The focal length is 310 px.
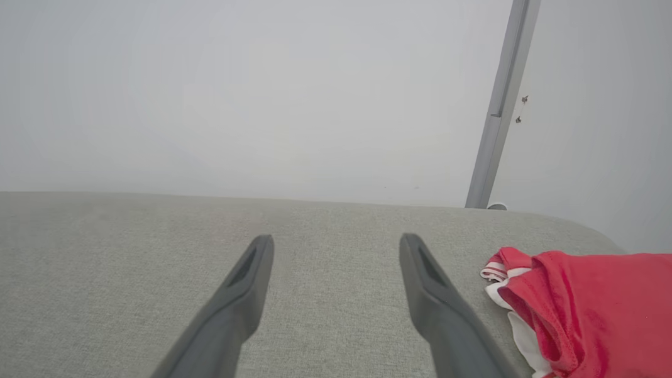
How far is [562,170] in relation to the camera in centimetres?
63.2

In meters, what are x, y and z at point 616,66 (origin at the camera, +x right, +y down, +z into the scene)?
(0.504, -0.219, 0.544)

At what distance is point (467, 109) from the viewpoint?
1.862 ft

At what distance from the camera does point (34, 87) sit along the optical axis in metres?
0.559

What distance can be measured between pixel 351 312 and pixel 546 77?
55.8cm

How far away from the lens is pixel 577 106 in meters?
0.577

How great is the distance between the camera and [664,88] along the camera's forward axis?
1.834 ft

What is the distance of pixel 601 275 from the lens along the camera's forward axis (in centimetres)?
23.9

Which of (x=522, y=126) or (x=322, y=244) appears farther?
(x=522, y=126)

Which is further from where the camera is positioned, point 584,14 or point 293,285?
point 584,14

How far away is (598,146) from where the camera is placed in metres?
0.609

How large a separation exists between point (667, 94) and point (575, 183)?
8.83 inches

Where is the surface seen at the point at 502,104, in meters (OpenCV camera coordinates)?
(0.304, -0.154, 0.567)

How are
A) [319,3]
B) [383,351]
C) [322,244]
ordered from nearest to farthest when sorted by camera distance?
1. [383,351]
2. [322,244]
3. [319,3]

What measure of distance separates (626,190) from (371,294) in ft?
2.253

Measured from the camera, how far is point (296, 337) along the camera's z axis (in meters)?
0.244

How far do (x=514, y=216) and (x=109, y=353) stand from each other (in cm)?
47.2

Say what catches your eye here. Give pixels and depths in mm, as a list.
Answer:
- garment (625,316): 212 mm
